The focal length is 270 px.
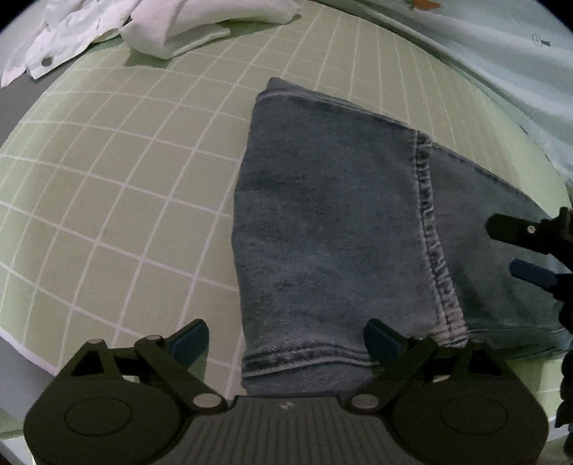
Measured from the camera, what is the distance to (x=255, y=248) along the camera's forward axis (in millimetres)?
156

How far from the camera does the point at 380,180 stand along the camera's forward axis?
0.637ft

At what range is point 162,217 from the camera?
167mm

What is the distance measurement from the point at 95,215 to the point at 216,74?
0.594ft

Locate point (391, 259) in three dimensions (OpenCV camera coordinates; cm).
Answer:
(7.3, 0.2, 17.8)

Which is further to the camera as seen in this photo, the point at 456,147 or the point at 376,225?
the point at 456,147

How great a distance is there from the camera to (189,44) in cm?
21.8

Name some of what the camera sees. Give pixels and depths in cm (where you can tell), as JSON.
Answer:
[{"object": "crumpled white garment", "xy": [172, 25]}, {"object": "green gridded mat", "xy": [118, 186], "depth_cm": 16.5}]

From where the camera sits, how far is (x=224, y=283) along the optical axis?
0.541 feet

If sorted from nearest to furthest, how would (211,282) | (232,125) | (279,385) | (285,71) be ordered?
(279,385) → (211,282) → (232,125) → (285,71)

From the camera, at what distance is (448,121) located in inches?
11.62

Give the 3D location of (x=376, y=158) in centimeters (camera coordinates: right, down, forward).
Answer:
(7.2, -7.9, 19.8)

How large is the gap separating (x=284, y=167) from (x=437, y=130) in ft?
0.796

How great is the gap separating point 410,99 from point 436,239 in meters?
0.223

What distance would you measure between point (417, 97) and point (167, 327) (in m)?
0.394

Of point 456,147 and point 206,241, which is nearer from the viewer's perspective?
point 206,241

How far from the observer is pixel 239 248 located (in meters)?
0.157

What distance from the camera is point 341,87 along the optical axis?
10.00 inches
